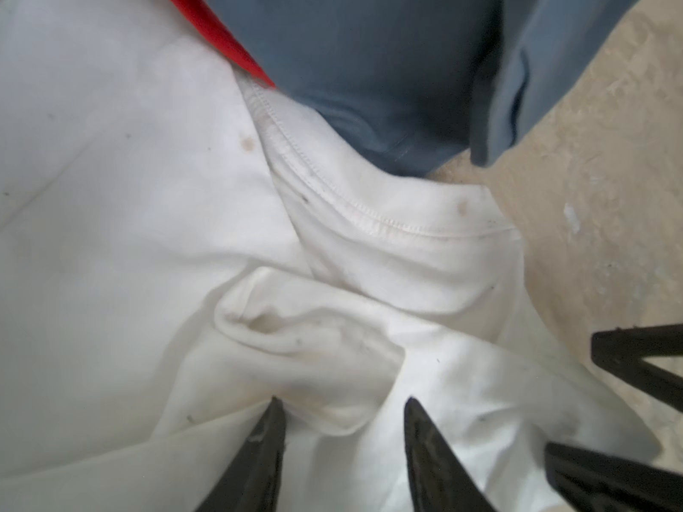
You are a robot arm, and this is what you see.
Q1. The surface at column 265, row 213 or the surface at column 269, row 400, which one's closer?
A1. The surface at column 269, row 400

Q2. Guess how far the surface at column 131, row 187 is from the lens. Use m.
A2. 0.109 meters

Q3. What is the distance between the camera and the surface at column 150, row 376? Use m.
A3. 0.104 meters

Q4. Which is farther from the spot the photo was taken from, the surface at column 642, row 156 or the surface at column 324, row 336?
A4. The surface at column 642, row 156

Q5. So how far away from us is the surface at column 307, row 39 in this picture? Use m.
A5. 0.092 meters

